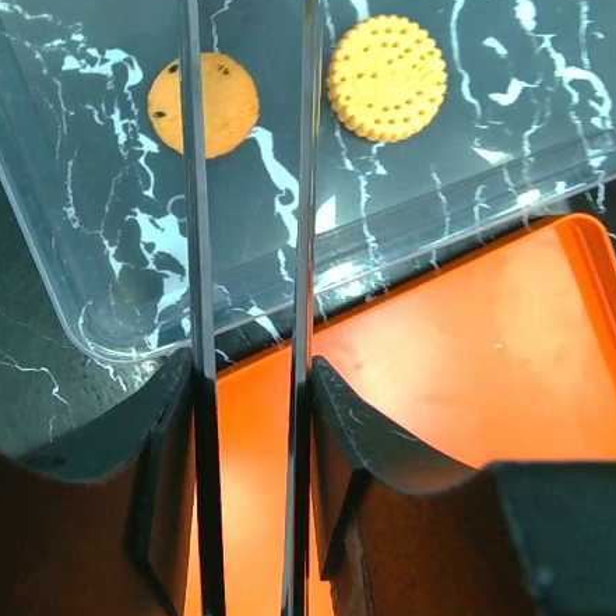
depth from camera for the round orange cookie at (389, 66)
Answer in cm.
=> 21.3
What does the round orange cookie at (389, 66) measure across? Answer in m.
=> 0.047
